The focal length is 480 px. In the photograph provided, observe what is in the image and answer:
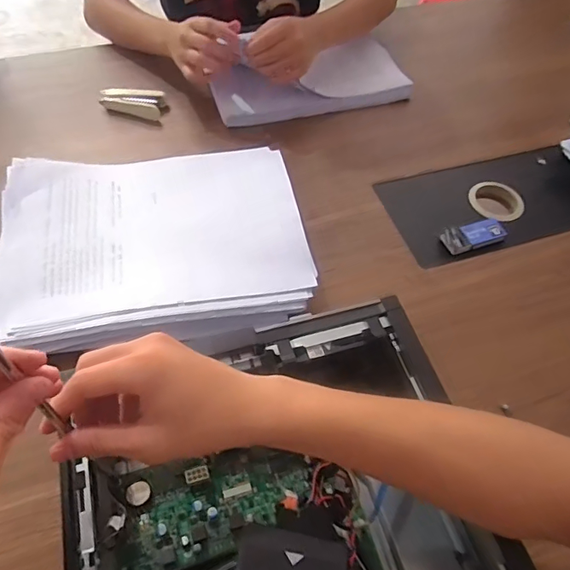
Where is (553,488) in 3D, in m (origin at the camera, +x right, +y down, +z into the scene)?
(0.162, 0.123, 0.292)

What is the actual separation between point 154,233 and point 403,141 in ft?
1.360

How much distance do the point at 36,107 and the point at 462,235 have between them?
0.629 meters

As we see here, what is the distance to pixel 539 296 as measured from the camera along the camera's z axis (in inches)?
23.97

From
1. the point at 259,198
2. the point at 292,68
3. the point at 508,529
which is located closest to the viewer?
the point at 508,529

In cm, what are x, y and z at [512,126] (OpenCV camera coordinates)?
(34.3, -23.9, 72.9)

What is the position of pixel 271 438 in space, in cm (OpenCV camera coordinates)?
(-0.8, 9.5, 30.0)

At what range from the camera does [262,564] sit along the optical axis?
0.299 m

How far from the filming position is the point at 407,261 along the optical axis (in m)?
0.569

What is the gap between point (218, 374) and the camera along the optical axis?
0.301 meters

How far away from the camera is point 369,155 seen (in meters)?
0.701

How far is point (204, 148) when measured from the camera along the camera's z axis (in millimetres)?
675

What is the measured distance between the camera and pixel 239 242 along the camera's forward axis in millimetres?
527

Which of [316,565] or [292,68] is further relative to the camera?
[292,68]

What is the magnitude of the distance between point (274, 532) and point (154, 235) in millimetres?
329

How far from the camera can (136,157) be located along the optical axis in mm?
668

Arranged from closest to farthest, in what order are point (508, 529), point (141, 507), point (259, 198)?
1. point (508, 529)
2. point (141, 507)
3. point (259, 198)

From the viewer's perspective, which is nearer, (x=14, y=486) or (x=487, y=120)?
(x=14, y=486)

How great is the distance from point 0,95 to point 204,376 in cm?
65.7

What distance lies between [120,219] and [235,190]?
0.438 ft

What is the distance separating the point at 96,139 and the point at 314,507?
1.886ft

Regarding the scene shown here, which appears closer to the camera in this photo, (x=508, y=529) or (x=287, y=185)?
(x=508, y=529)

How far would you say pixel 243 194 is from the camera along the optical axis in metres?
0.566
